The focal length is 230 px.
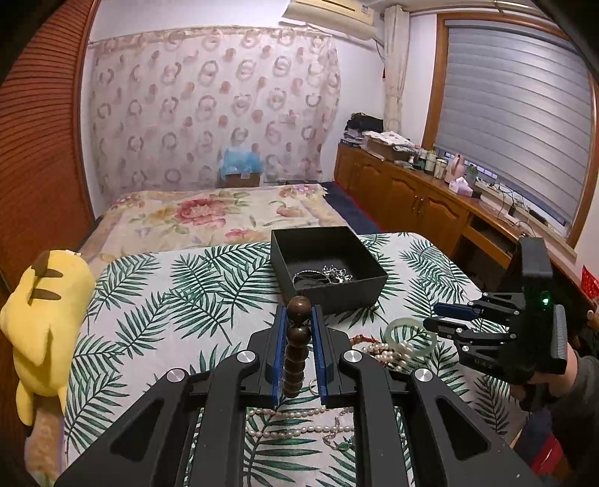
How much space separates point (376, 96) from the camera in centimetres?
189.3

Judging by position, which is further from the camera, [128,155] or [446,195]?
[128,155]

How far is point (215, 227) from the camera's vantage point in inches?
38.61

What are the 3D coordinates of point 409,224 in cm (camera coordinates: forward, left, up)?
(150.8, -79.1, 22.1)

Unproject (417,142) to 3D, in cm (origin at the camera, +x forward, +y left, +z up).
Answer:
(171.5, -107.2, 102.6)

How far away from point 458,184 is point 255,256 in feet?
4.647

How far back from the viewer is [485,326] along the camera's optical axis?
0.286 metres

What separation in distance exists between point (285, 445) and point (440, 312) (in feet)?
0.748

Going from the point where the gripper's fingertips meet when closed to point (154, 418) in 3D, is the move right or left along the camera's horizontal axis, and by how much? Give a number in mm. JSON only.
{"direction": "left", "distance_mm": 45}

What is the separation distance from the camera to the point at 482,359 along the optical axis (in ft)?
0.454

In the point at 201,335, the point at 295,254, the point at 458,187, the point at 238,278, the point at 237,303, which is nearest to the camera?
the point at 201,335

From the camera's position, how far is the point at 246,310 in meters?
0.284

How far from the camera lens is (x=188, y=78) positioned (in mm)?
1312

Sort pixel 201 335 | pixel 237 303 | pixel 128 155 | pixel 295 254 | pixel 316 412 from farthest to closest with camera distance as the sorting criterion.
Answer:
pixel 128 155
pixel 295 254
pixel 237 303
pixel 201 335
pixel 316 412

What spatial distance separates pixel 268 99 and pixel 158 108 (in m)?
0.974

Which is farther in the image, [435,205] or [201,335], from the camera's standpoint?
[435,205]

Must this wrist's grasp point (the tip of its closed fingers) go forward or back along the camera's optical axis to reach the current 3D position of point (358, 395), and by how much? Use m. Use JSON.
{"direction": "back", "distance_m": 0.068}

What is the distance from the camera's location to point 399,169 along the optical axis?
151.7cm

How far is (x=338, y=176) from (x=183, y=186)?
152.9 centimetres

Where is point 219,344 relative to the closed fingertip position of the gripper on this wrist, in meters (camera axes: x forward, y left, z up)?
(0.107, 0.090, -0.067)

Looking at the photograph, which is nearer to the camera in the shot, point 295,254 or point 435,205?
point 295,254

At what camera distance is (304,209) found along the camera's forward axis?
124.7 cm

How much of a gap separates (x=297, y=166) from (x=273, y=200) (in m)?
1.001

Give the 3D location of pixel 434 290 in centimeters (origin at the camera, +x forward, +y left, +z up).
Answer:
(35.4, -24.0, -6.2)

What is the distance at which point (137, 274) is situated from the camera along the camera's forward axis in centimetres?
30.0

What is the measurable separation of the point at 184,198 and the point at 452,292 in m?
1.313

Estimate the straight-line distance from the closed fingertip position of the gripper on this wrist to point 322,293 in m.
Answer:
0.132
